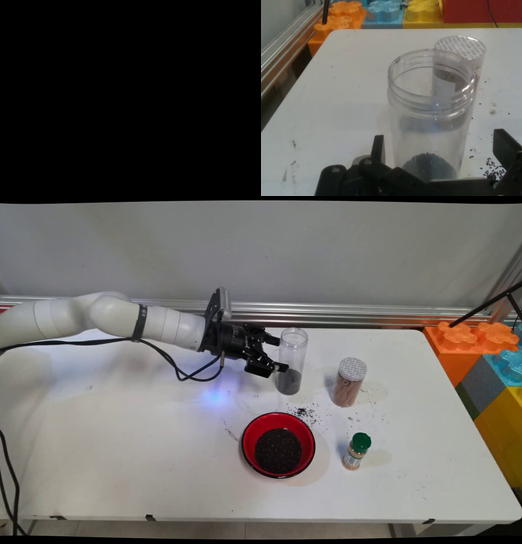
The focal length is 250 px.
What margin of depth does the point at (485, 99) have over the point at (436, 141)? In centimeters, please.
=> 23.5 centimeters
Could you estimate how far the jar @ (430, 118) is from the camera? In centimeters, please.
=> 16.1 centimeters
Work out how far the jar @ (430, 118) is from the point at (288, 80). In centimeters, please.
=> 77.3 centimeters
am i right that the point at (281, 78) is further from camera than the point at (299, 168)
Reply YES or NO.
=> YES
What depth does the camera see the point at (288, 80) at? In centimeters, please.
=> 83.3 centimeters
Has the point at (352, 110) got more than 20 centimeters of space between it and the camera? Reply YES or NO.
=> YES
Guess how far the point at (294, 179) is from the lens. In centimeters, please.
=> 31.2 centimeters
